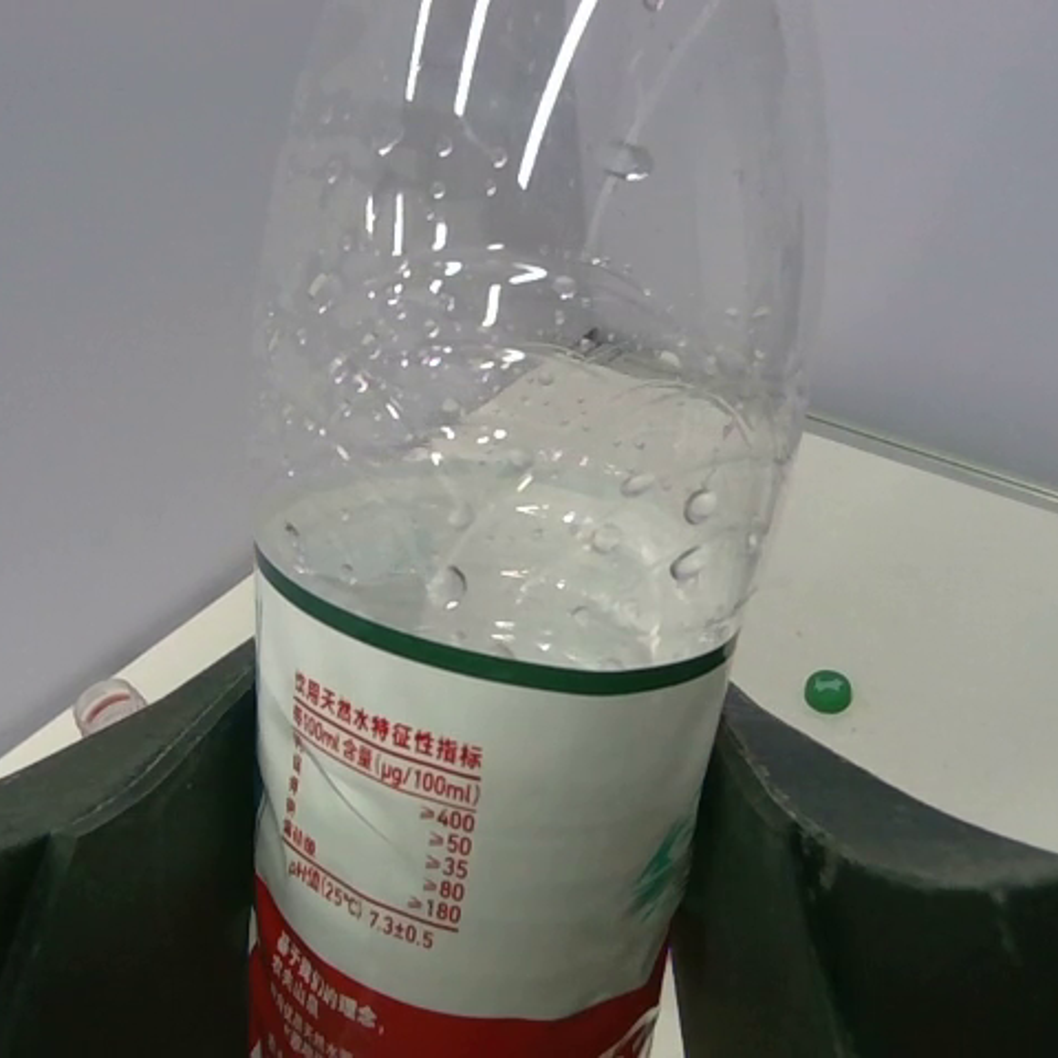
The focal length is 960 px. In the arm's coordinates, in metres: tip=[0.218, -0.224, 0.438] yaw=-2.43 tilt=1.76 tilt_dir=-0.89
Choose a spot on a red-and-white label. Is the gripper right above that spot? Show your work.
Red-and-white label: at (477, 814)
Spot straight below the gripper: below the picture
Gap right in the picture ≈ 0.008 m
Gap up in the picture ≈ -0.057 m (measured parallel to the ground, though from here the point appears above the landing spot)
Picture right, in the arm's axes = (cos(yaw), sin(yaw)) = (cos(-2.43), sin(-2.43)) = (-0.757, -0.653)
Picture up, in the arm's axes = (-sin(yaw), cos(yaw)) = (0.653, -0.757)
Move = gap right * picture right + gap up * picture up = 0.008 * (-0.757, -0.653) + (-0.057) * (0.653, -0.757) = (-0.043, 0.038) m
Goal = tip + move = (0.218, -0.224) + (-0.043, 0.038) = (0.175, -0.186) m
Distance to move = sqrt((-0.043)^2 + 0.038^2) = 0.057 m
Lined up (within 0.02 m)? 0.057 >= 0.02, so no
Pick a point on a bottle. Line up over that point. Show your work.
Bottle: at (497, 761)
Spot straight below the gripper: below the picture
Gap right in the picture ≈ 0.010 m
Gap up in the picture ≈ -0.054 m (measured parallel to the ground, though from here the point appears above the landing spot)
Picture right, in the arm's axes = (cos(yaw), sin(yaw)) = (cos(-2.43), sin(-2.43)) = (-0.757, -0.653)
Picture up, in the arm's axes = (-sin(yaw), cos(yaw)) = (0.653, -0.757)
Move = gap right * picture right + gap up * picture up = 0.010 * (-0.757, -0.653) + (-0.054) * (0.653, -0.757) = (-0.043, 0.034) m
Goal = tip + move = (0.218, -0.224) + (-0.043, 0.034) = (0.175, -0.190) m
Distance to move = sqrt((-0.043)^2 + 0.034^2) = 0.055 m
Lined up before moving (within 0.02 m)? 0.055 >= 0.02, so no
